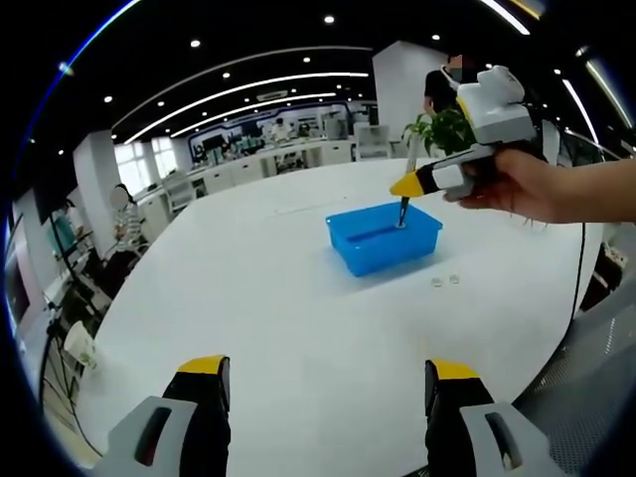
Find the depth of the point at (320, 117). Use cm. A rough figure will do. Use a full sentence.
The estimated depth of the point at (320, 117) from the camera is 448 centimetres.
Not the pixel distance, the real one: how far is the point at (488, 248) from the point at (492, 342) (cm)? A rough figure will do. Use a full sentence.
The point at (488, 248) and the point at (492, 342) sit about 22 centimetres from each other.
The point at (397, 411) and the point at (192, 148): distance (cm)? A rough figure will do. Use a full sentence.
The distance separating the point at (397, 411) and the point at (192, 148) is roughly 652 centimetres.
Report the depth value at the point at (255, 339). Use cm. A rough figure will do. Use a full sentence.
Relative to the camera, the point at (255, 339) sits at a depth of 23 centimetres.
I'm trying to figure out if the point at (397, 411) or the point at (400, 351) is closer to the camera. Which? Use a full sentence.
Of the point at (397, 411) and the point at (400, 351), nearest the camera position is the point at (397, 411).
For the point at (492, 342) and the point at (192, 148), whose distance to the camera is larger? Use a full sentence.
Of the point at (492, 342) and the point at (192, 148), the one farther from the camera is the point at (192, 148).
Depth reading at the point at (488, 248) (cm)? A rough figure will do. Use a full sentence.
The photo places the point at (488, 248) at a depth of 32 centimetres.
